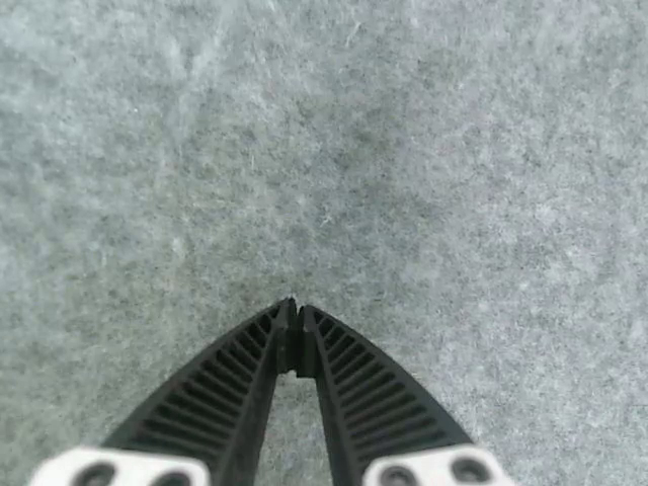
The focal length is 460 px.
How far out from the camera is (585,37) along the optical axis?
0.197 m

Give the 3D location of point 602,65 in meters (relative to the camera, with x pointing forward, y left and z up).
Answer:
(0.198, -0.122, 0.074)

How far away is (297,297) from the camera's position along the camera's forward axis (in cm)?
14.5

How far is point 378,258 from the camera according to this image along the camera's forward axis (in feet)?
0.511

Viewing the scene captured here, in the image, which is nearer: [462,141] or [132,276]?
[132,276]

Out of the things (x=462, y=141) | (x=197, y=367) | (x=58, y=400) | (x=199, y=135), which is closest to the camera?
(x=197, y=367)

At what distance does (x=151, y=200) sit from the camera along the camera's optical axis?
13.5 centimetres

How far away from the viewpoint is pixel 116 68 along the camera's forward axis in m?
0.138

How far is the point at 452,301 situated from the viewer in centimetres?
16.3

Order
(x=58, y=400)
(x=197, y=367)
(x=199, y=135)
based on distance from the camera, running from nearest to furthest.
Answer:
(x=197, y=367) < (x=58, y=400) < (x=199, y=135)

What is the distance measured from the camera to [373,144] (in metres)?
0.160

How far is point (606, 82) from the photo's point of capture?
0.197 meters

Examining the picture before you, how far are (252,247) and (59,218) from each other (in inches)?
2.13

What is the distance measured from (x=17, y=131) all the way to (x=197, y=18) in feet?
0.207

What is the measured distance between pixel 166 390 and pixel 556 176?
0.539ft

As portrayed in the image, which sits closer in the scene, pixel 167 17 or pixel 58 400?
pixel 58 400

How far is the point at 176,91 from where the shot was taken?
0.142 metres

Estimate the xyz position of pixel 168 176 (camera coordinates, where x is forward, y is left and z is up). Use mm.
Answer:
(138, 45, 18)

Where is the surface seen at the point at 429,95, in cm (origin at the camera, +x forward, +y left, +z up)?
(17.0, -4.1, 5.2)

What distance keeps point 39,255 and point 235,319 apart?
56 mm

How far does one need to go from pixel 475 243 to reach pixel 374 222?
0.134 feet

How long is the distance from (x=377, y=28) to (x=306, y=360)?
0.120 meters

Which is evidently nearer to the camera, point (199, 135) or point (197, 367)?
point (197, 367)
